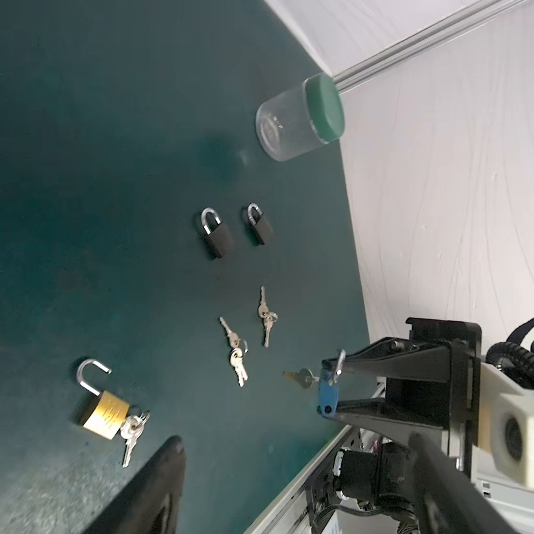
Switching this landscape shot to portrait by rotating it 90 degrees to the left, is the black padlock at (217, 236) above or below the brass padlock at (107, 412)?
Above
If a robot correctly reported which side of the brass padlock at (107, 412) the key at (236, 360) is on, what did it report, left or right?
Right
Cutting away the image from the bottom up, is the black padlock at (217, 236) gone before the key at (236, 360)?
No
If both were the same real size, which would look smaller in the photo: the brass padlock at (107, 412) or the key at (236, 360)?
The key
